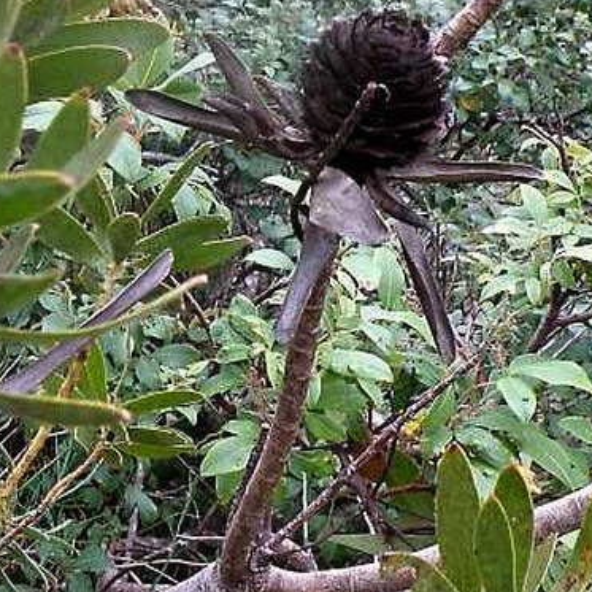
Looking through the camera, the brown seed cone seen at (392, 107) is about 60.7 centimetres away.
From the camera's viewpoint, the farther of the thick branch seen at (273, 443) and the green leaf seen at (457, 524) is the thick branch.
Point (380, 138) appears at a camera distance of 60.5 centimetres.
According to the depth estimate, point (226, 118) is 61.0 centimetres from the camera.
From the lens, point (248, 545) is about 72.1 centimetres away.
